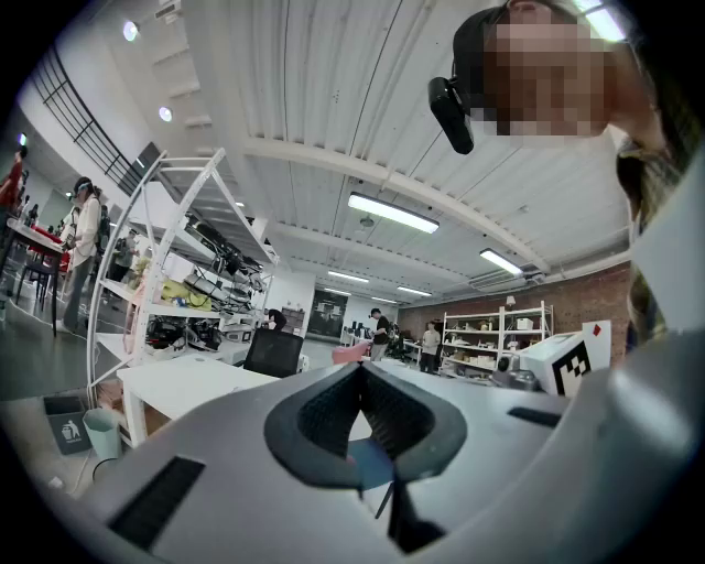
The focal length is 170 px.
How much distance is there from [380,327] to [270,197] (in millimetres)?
3321

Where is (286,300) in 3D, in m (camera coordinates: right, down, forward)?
(-2.273, 0.654, 5.240)

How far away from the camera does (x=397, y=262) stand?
3.696 metres

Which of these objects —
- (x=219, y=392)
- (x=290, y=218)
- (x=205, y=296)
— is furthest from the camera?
(x=290, y=218)

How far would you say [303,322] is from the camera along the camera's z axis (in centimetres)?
520.6

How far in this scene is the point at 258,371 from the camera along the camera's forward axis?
123.6 cm

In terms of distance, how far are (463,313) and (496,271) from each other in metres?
1.711

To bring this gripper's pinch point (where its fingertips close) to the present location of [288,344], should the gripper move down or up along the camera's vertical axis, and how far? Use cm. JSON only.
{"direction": "down", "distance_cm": 55.3}

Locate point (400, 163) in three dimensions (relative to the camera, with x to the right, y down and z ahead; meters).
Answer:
(0.494, -1.297, 1.588)

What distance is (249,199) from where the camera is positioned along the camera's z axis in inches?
81.86

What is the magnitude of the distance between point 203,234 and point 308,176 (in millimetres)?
1527

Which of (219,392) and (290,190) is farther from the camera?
(290,190)

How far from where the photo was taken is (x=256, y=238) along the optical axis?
1609mm

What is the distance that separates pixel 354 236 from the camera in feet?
10.939

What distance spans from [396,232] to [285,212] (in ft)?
6.825

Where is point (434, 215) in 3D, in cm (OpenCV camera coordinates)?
(116.2, -96.2, 222.8)

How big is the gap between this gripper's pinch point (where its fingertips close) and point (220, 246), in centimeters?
149.6

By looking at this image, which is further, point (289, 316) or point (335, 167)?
point (289, 316)

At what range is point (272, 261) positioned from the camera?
2316 millimetres

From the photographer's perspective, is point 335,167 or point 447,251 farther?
point 447,251

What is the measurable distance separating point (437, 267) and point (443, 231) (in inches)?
60.28

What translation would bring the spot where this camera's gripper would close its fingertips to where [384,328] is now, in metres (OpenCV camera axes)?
(0.626, 0.998, 3.384)

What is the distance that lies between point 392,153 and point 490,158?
1024mm

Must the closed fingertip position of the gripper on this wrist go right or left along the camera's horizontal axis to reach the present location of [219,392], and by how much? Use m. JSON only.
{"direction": "left", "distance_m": 0.596}

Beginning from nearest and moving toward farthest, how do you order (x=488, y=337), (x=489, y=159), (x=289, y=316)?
(x=489, y=159)
(x=488, y=337)
(x=289, y=316)

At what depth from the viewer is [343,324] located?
5.256 metres

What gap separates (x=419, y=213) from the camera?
2.262 m
